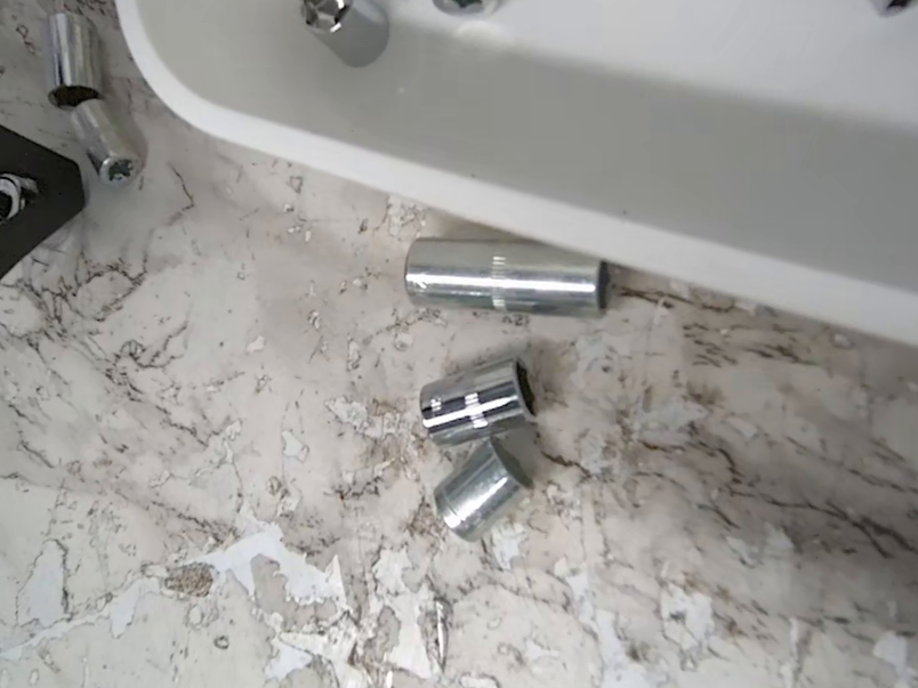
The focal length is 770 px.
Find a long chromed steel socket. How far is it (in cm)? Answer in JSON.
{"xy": [493, 275], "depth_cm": 18.2}
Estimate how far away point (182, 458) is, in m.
0.234
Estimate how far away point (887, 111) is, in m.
0.157
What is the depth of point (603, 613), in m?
0.177
